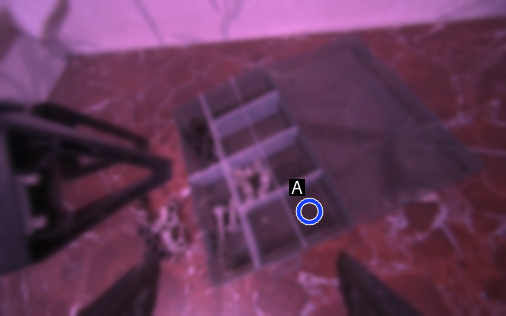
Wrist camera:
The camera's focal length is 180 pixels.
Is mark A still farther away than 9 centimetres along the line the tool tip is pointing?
yes
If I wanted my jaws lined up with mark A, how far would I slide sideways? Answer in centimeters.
10.1 centimetres right
